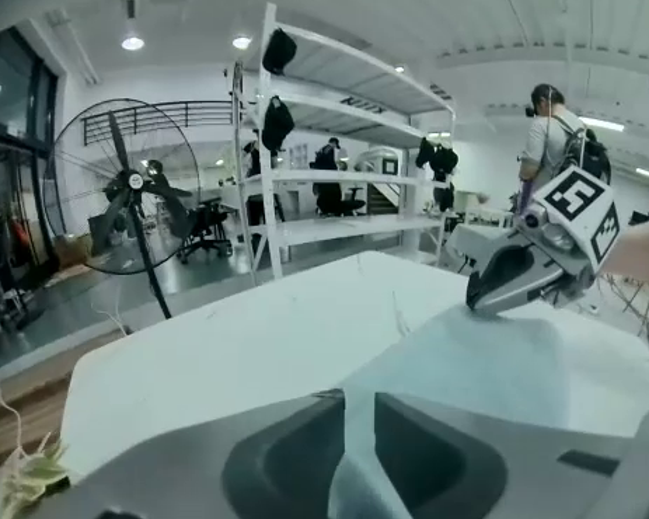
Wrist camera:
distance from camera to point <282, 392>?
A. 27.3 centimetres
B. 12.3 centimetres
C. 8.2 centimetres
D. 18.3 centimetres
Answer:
D. 18.3 centimetres
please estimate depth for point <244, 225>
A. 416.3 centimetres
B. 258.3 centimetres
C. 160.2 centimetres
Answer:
C. 160.2 centimetres
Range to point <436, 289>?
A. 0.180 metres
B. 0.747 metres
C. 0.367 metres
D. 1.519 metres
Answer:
C. 0.367 metres
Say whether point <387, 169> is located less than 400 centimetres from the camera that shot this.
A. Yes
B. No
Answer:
A. Yes
